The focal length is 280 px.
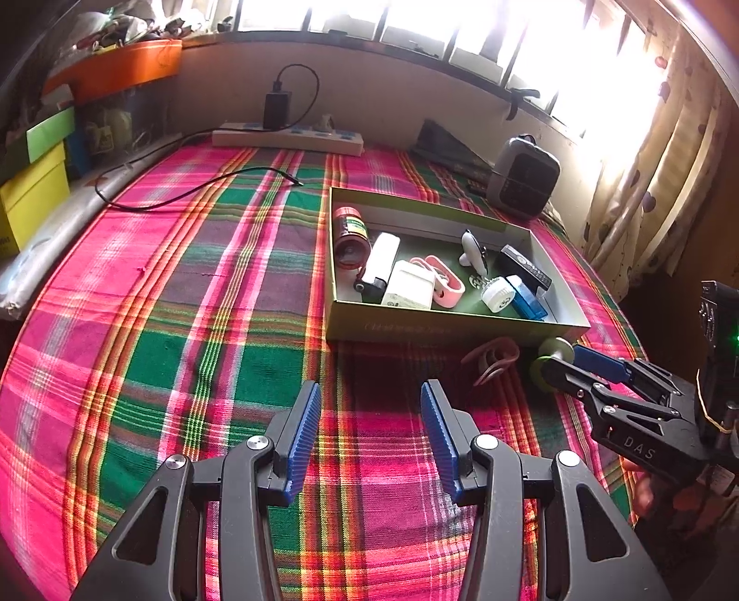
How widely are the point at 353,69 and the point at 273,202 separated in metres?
0.365

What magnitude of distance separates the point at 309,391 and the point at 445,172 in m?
0.517

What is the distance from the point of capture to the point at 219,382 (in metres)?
0.140

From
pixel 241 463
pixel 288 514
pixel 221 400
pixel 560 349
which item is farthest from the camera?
pixel 560 349

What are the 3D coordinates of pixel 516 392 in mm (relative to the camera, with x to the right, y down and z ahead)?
(109, 58, 186)

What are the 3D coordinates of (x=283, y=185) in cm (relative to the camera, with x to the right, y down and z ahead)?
(-9.9, -15.0, 29.8)

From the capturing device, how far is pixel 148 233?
199 mm

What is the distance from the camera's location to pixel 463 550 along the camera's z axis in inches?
4.19

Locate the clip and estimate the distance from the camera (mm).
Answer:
[492,361], 183 mm

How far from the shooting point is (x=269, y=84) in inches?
14.93

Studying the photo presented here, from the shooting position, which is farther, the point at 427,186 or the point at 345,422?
the point at 427,186

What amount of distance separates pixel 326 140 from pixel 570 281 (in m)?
0.432

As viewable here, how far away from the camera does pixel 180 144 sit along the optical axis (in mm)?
351

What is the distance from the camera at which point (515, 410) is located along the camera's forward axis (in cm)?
17.6

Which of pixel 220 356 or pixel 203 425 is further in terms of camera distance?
pixel 220 356

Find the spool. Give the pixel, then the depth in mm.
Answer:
(564,349), 188 mm

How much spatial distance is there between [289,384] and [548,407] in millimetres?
191

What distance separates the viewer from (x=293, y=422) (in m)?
0.088

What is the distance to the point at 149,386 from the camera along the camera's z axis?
125mm
